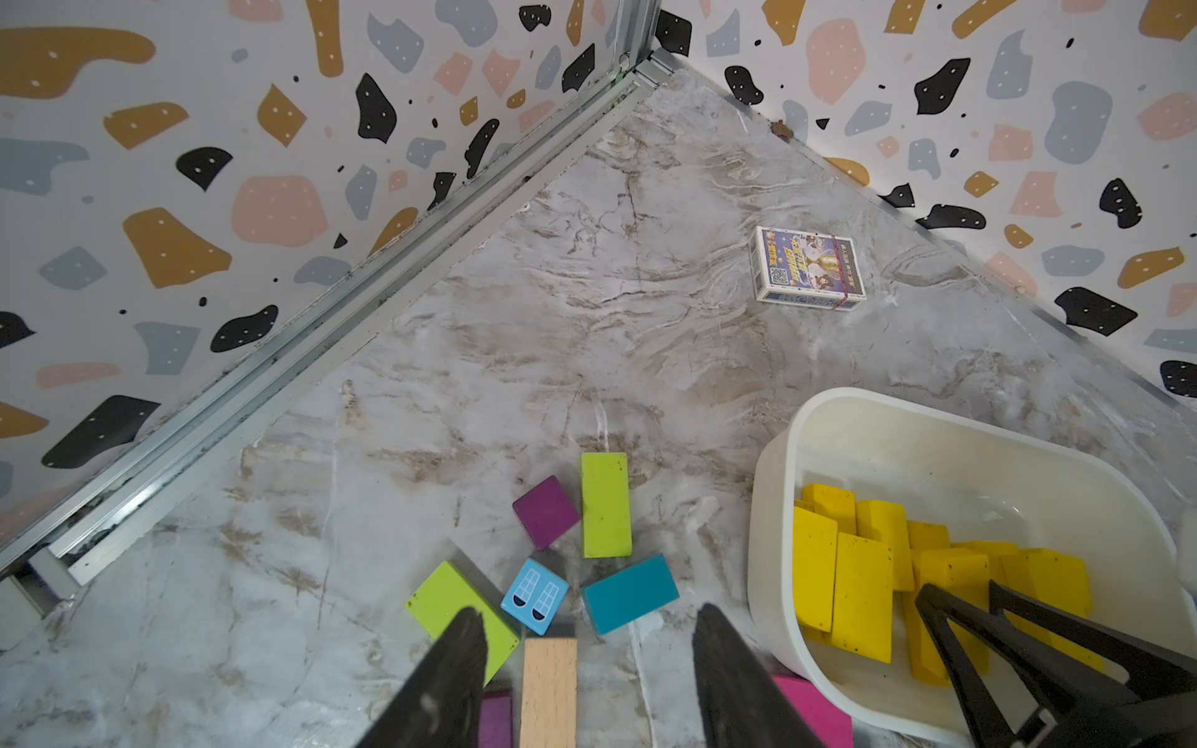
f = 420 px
### Counting the pink block located at (829, 723) and the teal block located at (621, 598), how many lie further right in the image than the teal block located at (621, 598): none or one?
one

### Sweeping your gaze from the left side of the picture, which of the pink block located at (829, 723) or the teal block located at (621, 598) would you notice earlier?
the teal block

### If rows were numbered upward starting from the bottom edge, which of the teal block located at (621, 598) or the pink block located at (829, 723) would be in a lower-numbered row?
the pink block

### If a level laser beam moves upward across the image from its bottom, which of the teal block located at (621, 598) or the pink block located at (829, 723) does it cross first?
the pink block

